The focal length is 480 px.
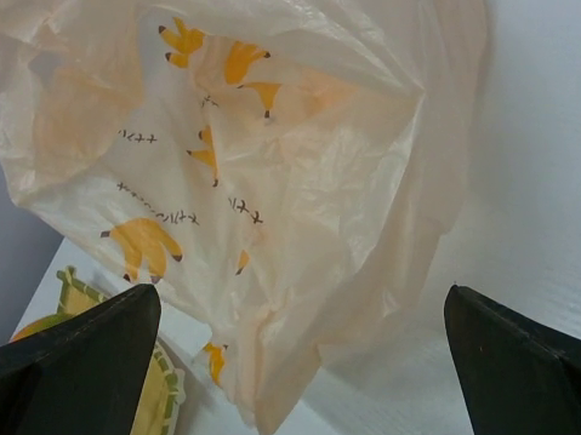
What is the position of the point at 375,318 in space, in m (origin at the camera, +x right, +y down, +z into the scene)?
(0.030, 0.035, 0.165)

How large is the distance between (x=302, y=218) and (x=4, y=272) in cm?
45.3

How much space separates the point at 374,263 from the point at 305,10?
9.5 cm

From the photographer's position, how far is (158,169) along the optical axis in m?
0.380

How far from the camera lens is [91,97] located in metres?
0.341

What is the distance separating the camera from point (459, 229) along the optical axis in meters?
0.267

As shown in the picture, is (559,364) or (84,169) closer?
(559,364)

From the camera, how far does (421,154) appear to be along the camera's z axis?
158mm

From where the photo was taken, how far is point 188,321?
14.67 inches

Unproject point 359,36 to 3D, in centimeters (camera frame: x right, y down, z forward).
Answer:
(2.4, -6.2, 16.4)

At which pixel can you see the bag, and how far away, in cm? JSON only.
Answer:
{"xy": [244, 133], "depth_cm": 35.5}

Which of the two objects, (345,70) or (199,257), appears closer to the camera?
(345,70)

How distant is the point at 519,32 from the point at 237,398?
0.263 m

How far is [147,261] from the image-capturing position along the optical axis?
1.081 ft

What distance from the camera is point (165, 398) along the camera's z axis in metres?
0.331

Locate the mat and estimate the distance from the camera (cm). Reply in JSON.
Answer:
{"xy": [153, 424], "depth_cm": 34.6}

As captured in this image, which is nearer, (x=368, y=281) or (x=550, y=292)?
(x=368, y=281)

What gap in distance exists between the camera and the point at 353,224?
6.49 inches

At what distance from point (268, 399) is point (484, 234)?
154 mm
